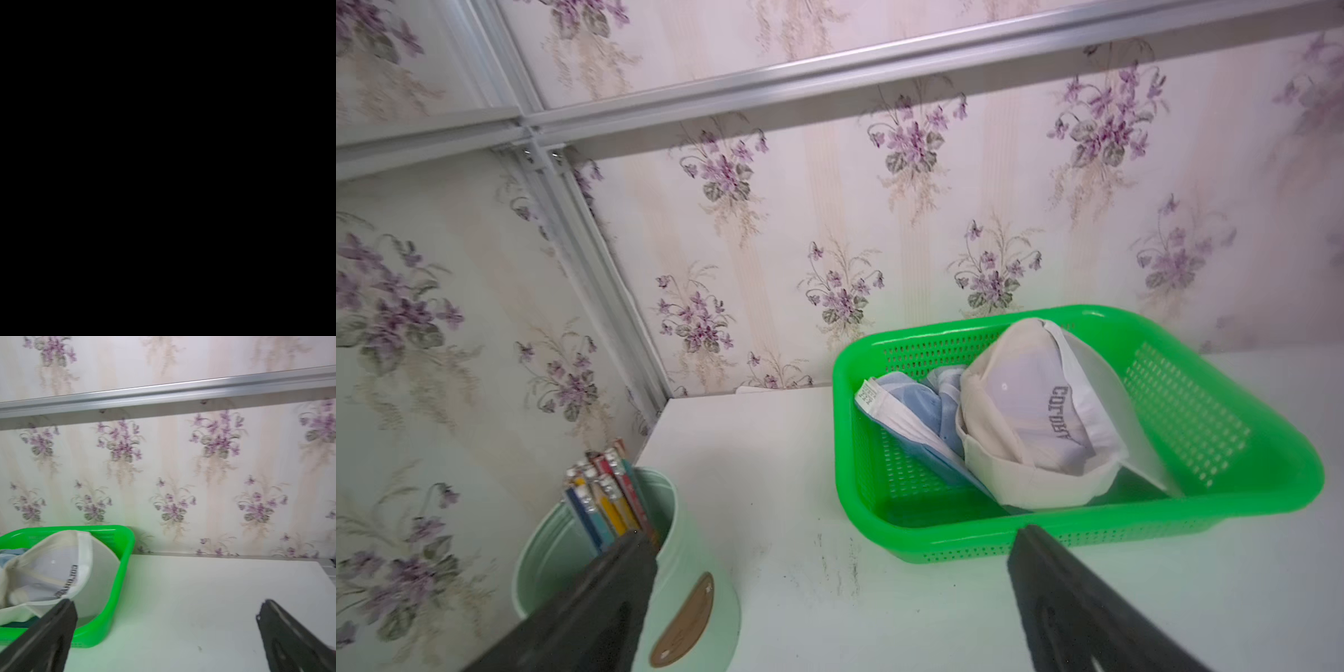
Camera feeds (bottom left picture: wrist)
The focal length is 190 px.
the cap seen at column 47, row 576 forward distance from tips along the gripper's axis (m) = 0.255
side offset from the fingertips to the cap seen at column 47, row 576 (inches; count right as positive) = -10.6
